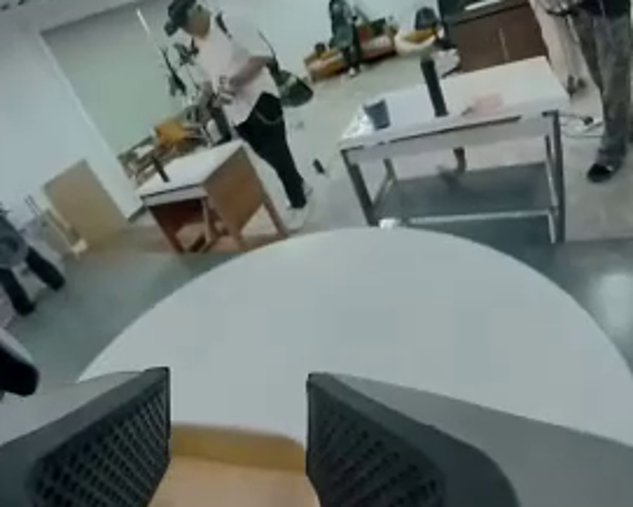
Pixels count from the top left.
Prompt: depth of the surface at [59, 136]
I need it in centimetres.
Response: 299.7 centimetres.

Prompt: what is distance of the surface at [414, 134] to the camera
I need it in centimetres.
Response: 103.5 centimetres.

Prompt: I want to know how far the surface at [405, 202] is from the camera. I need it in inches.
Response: 53.5 inches.

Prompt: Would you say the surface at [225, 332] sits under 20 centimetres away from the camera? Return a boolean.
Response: False

